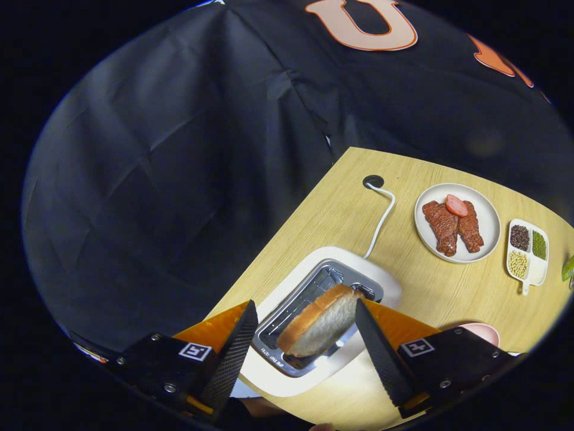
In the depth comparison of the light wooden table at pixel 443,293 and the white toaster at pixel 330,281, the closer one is the white toaster.
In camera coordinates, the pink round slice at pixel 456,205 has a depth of 29 centimetres.
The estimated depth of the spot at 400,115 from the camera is 52 centimetres.
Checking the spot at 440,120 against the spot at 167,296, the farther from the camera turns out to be the spot at 167,296.
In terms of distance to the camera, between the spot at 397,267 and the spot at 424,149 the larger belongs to the spot at 424,149.
